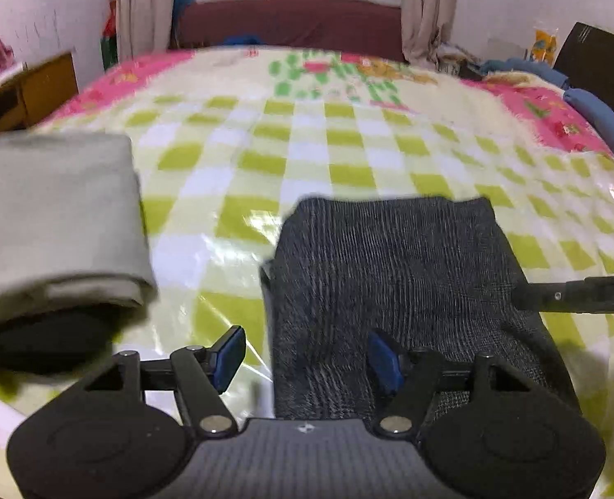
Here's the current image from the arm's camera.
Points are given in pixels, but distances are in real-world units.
| line length pixel column 141, row 132 to pixel column 400, row 149 | 39.3 cm |
| line length pixel column 509, row 116 to pixel column 501, row 278 | 74.9 cm |
| line length pixel column 289, row 313 to pixel column 514, row 176 | 52.3 cm |
| pixel column 509, row 116 distance from viewpoint | 68.0 cm |
